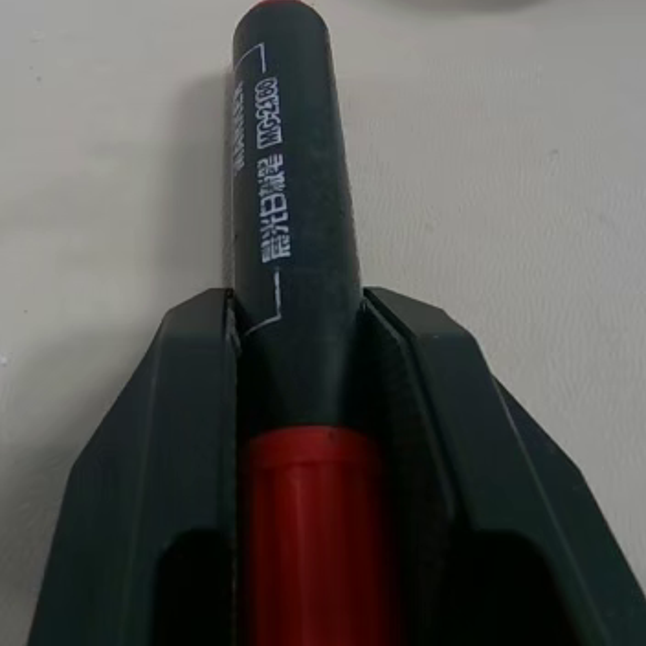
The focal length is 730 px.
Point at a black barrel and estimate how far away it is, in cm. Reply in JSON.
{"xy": [296, 265], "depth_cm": 9.4}
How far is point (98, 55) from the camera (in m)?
0.16
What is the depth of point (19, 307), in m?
0.12
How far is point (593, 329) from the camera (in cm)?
10.5
